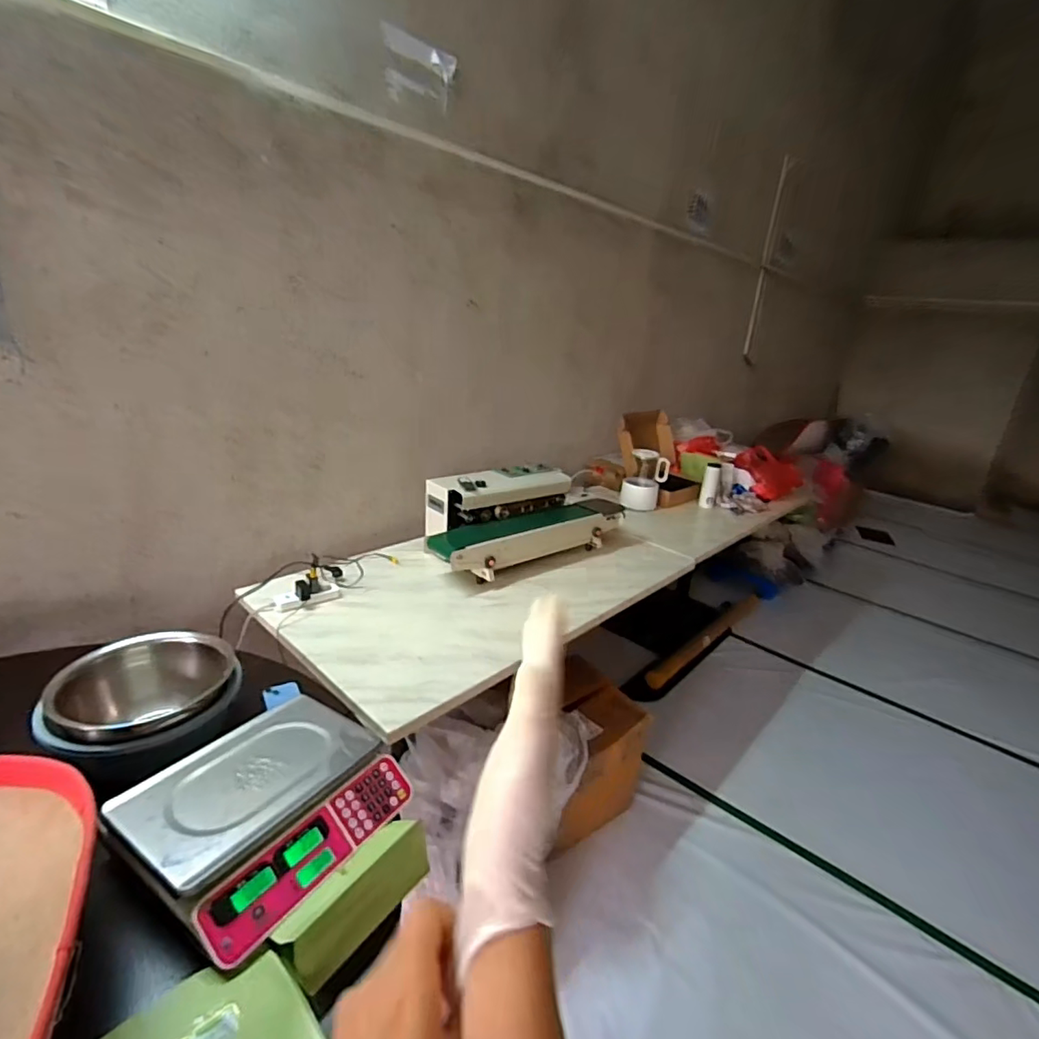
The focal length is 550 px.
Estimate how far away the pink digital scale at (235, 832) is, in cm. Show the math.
Edges: (158, 897), (359, 724)
Physical size ~ 41.7 cm
Size in pixels = sqrt((359 - 158)**2 + (897 - 724)**2) = 265 px
Depth = focal length * physical size / size in pixels = 550 * 41.7 / 265 = 86.5 cm
